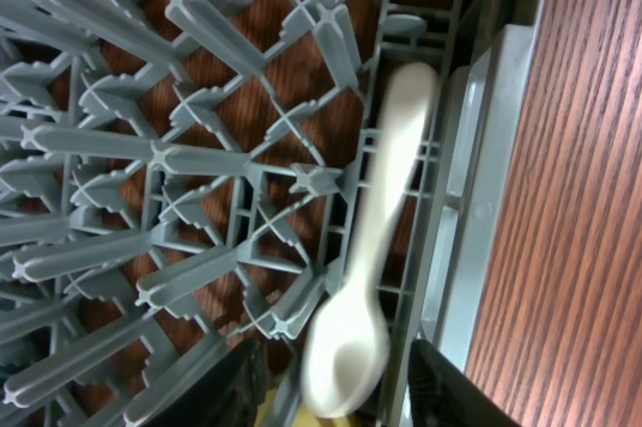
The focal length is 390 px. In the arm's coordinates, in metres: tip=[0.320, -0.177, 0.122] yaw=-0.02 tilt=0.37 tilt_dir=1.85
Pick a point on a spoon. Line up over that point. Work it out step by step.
Spoon: pixel (368, 256)
Where the gripper would land: (358, 264)
Error right in the picture ≈ 0.005 m
Error up in the picture ≈ 0.005 m
Picture right, in the arm's axes = (cos(yaw), sin(yaw)) = (cos(-0.02), sin(-0.02)) = (1.000, -0.020)
Picture up, in the arm's axes = (-sin(yaw), cos(yaw)) = (0.020, 1.000)
Move = error right · picture right + error up · picture up = 0.005 · (1.000, -0.020) + 0.005 · (0.020, 1.000) = (0.005, 0.005) m
New position = tip + move = (0.320, -0.177) + (0.005, 0.005) = (0.325, -0.172) m
Length of the move = √(0.005² + 0.005²) = 0.007 m
Lined up before the move (within 0.02 m)? 0.007 < 0.02, so yes
